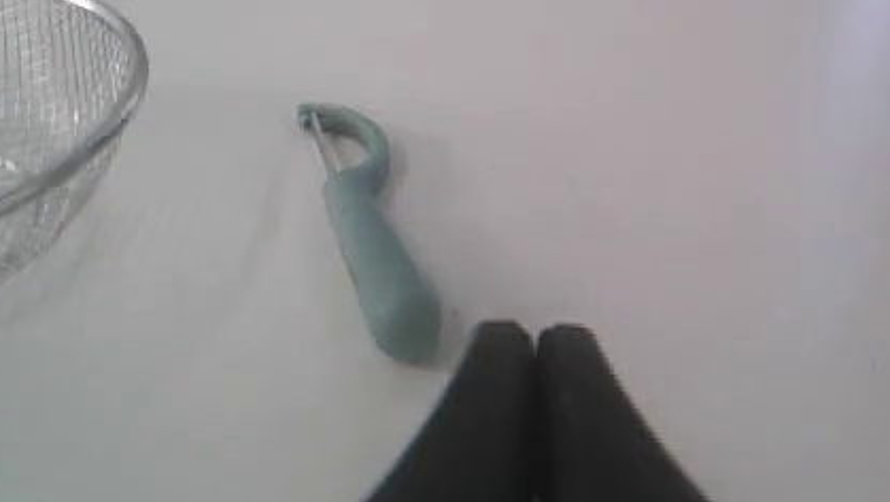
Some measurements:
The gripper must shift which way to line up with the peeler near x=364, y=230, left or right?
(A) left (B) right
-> A
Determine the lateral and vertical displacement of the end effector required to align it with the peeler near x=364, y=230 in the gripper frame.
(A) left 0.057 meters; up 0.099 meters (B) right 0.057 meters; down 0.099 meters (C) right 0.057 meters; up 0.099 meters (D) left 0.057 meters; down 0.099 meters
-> D
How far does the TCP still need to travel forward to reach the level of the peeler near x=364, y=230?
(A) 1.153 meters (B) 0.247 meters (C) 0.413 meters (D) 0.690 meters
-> B
